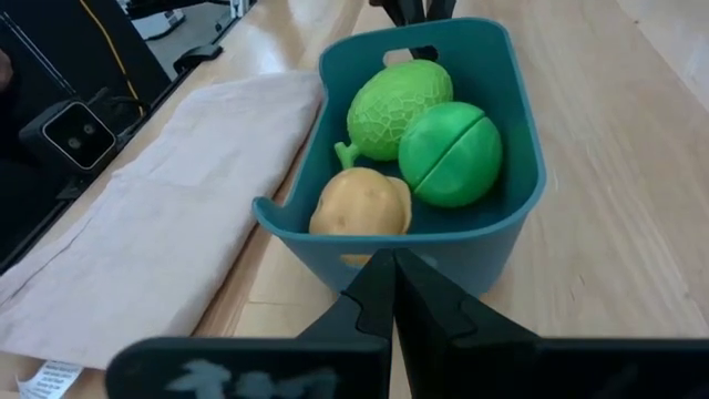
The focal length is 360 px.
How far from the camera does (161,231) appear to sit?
21.1cm

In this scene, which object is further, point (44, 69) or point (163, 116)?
point (44, 69)

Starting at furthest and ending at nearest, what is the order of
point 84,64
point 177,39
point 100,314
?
point 177,39 → point 84,64 → point 100,314

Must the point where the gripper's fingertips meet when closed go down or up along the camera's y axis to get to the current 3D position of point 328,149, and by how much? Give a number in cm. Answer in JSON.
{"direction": "up", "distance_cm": 4.8}

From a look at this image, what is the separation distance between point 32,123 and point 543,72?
1.224 feet

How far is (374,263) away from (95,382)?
15.2 cm

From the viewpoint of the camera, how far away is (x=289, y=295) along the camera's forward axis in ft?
0.576

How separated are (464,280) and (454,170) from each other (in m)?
0.052

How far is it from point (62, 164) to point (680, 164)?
39.7cm

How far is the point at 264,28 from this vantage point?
0.443 m

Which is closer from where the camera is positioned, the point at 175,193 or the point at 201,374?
the point at 201,374

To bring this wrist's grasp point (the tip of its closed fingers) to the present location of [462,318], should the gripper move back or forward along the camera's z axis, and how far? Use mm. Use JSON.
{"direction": "back", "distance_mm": 46}

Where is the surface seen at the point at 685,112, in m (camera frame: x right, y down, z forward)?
(0.182, -0.049, 0.197)

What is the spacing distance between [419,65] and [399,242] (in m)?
0.123

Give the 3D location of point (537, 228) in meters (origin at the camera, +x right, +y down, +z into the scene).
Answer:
(0.086, 0.013, 0.169)

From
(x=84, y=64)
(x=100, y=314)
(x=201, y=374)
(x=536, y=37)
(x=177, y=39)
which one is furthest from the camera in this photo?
(x=177, y=39)

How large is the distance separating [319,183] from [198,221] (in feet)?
0.260

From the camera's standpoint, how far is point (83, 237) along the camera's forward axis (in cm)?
21.9

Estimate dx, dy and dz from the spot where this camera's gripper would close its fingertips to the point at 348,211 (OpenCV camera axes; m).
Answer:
(-0.014, -0.014, 0.046)

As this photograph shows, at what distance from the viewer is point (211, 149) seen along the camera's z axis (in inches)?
10.17

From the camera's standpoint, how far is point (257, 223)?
0.706ft

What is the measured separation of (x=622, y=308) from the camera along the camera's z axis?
137 mm

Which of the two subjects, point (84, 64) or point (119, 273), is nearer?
point (119, 273)

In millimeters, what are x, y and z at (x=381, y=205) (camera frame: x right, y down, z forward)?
(11, 2, 157)

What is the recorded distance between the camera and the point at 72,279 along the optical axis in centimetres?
19.6

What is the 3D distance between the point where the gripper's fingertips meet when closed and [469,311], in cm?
4.5

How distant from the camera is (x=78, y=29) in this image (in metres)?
1.878
